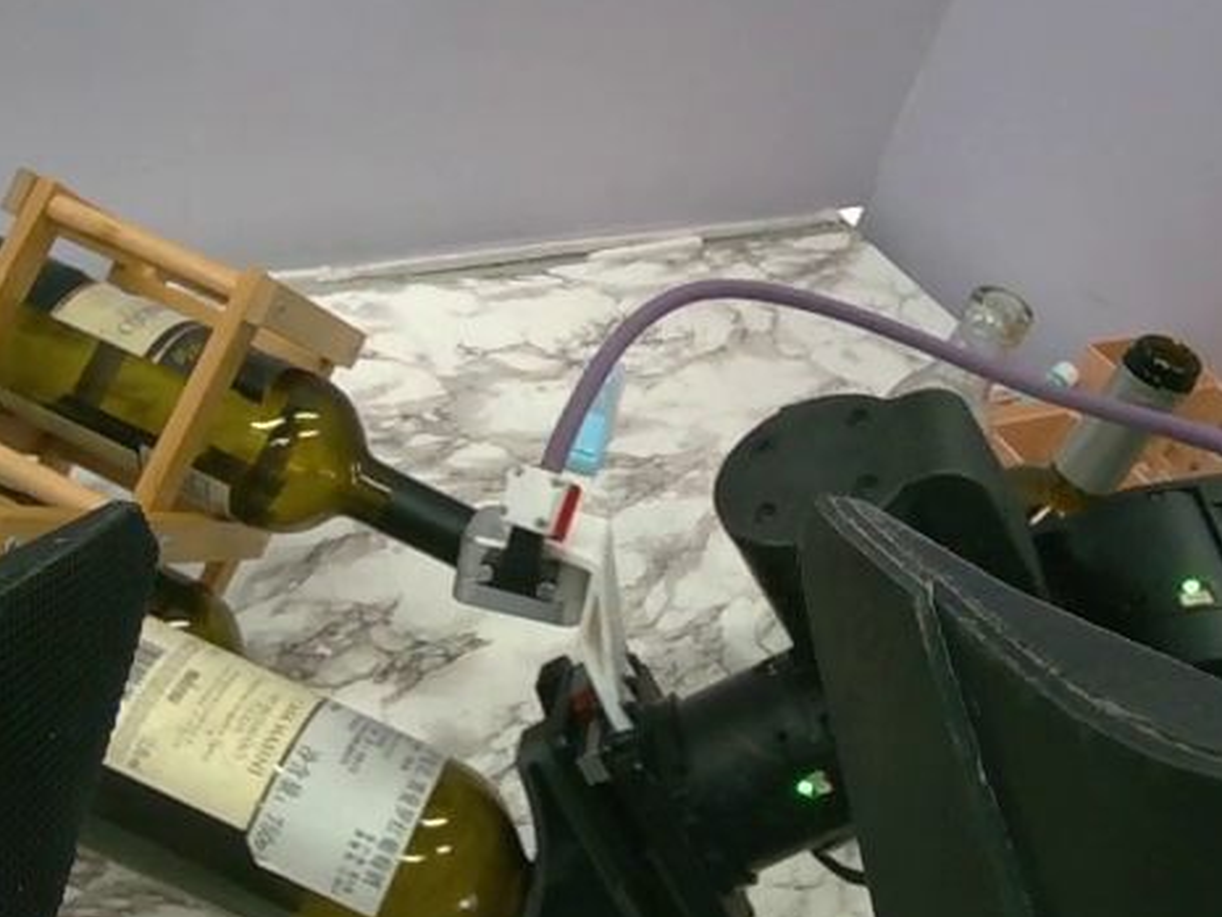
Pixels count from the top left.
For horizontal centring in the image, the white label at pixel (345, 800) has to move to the right.
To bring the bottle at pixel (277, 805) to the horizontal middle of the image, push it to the right.
